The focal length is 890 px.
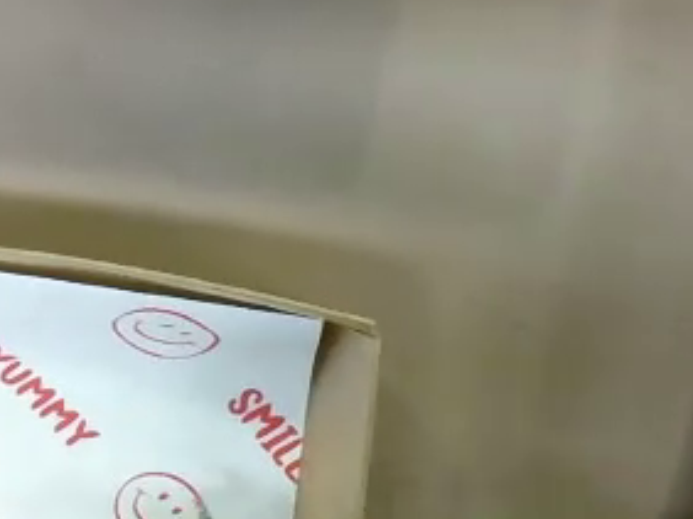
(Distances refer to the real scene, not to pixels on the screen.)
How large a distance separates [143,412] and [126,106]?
5.6 cm

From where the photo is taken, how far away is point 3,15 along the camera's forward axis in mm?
147

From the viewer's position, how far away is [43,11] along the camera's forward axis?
14.6 centimetres

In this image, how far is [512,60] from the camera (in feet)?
0.477

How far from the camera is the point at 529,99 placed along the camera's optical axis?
147mm

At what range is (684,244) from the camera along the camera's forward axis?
0.152 meters

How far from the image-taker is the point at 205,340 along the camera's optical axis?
14.7cm

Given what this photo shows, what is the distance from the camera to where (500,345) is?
0.516ft

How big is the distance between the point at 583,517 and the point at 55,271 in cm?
10.8

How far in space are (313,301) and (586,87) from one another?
6.0cm

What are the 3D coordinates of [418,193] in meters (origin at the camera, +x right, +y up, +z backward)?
(0.012, 0.011, -0.152)

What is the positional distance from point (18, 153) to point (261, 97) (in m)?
0.045

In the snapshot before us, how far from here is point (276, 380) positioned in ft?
0.508

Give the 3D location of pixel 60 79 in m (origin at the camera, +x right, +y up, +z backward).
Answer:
(-0.050, 0.032, -0.149)

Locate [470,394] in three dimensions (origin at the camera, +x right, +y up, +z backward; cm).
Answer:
(2.3, -2.4, -16.0)

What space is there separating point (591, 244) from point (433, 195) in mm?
29

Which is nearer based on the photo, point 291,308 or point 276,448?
point 291,308

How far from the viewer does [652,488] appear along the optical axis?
6.40 inches

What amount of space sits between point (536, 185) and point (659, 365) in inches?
1.62
